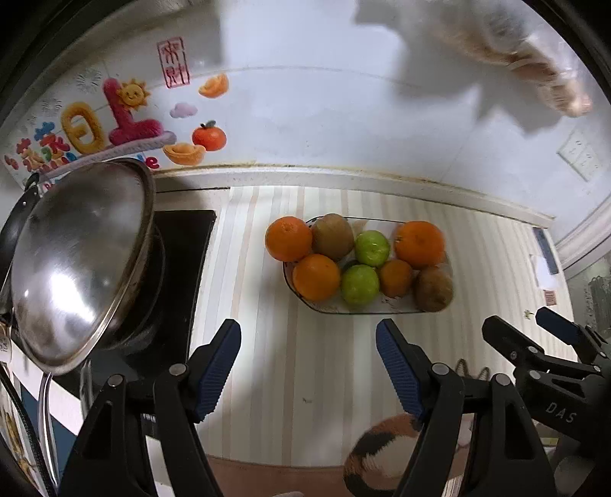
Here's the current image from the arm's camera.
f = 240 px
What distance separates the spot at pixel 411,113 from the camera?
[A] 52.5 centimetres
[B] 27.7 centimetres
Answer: B
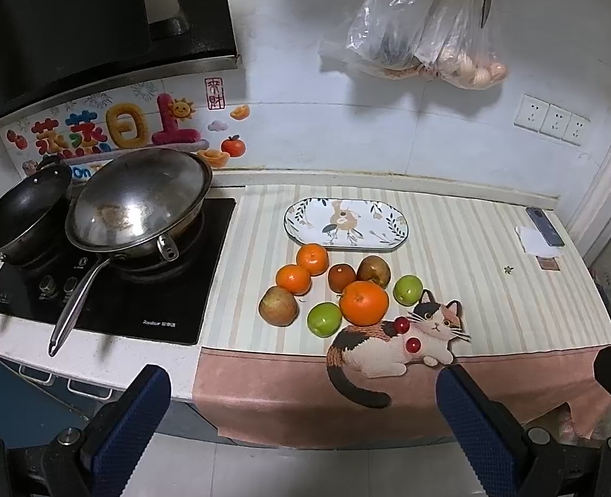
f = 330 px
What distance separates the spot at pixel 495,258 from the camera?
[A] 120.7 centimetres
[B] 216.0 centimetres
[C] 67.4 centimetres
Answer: C
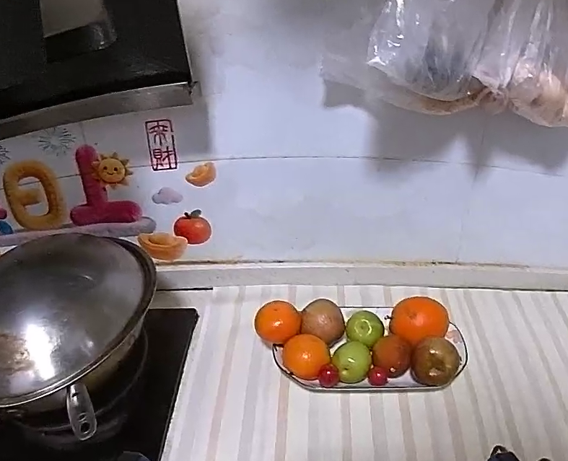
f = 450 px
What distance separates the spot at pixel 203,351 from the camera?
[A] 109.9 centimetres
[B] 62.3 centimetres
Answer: B
